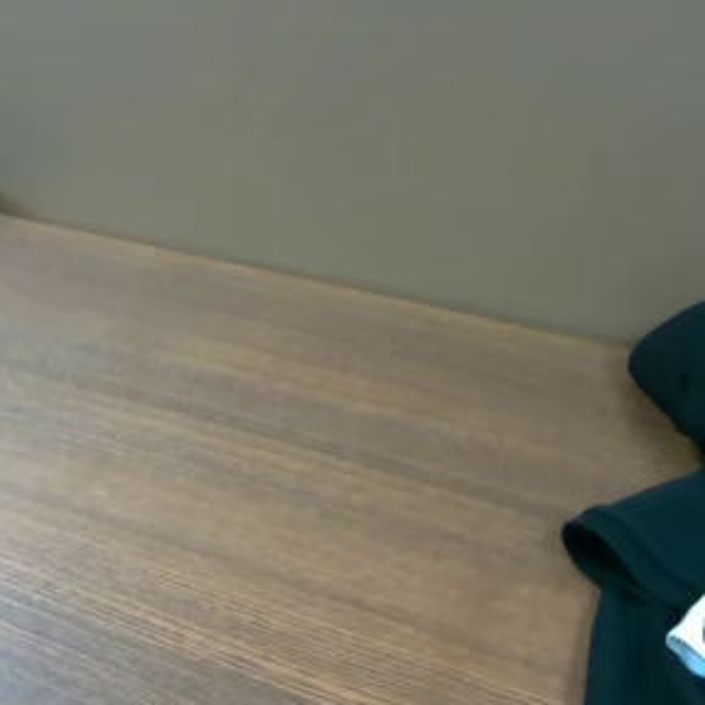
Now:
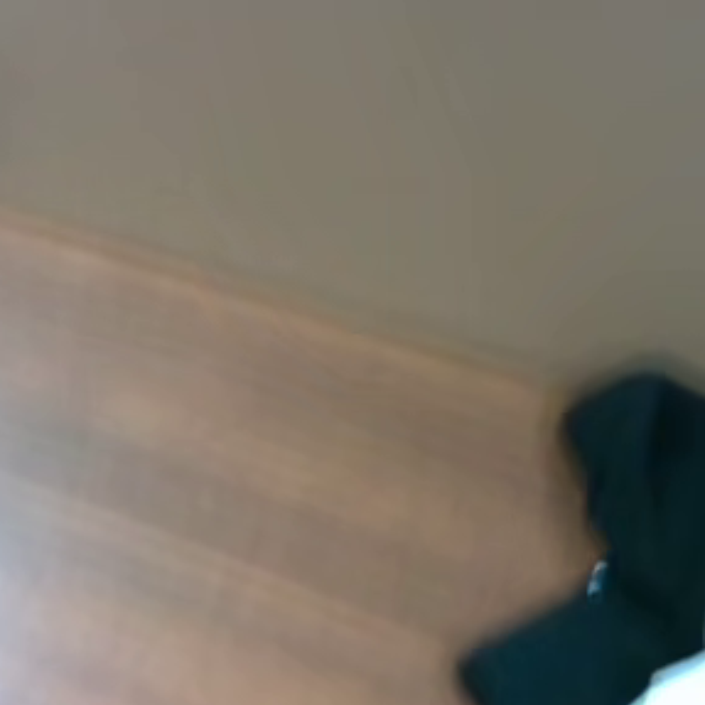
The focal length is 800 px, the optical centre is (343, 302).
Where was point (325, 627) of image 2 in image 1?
[417, 504]
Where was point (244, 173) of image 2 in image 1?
[305, 144]
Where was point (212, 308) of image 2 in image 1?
[269, 283]
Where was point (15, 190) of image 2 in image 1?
[77, 195]
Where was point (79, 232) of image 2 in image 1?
[136, 233]
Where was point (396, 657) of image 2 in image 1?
[497, 529]
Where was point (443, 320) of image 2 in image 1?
[500, 285]
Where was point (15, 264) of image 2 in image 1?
[75, 251]
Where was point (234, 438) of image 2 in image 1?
[302, 369]
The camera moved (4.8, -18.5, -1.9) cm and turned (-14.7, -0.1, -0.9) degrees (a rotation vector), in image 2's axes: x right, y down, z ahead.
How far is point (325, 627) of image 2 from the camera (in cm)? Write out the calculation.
Match in image 1: (417, 504)
Lens distortion: small
Without the rotation = (417, 504) rotated by (14.7, 0.1, 0.9) degrees = (415, 296)
Disparity in y = 296 − 627 = -331 px
Pixels from centre = 296 − 302 = -6 px
Depth = (focal length × move down − pixels from centre × move ahead) ÷ disparity = (800 × (-18.5) − (-6) × (-1.9)) ÷ (-331) = (-14800 − 11.4) ÷ (-331) = -14811.4 ÷ (-331) = 44.7 cm
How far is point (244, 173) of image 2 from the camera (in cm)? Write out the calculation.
Match in image 1: (305, 144)
Lens distortion: small
Without the rotation = (305, 144) rotated by (14.7, 0.1, 0.9) degrees = (307, -87)
Disparity in y = -87 − 173 = -260 px
Pixels from centre = -87 − 302 = -389 px
Depth = (focal length × move down − pixels from centre × move ahead) ÷ disparity = (800 × (-18.5) − (-389) × (-1.9)) ÷ (-260) = (-14800 − 739.1) ÷ (-260) = -15539.1 ÷ (-260) = 59.8 cm
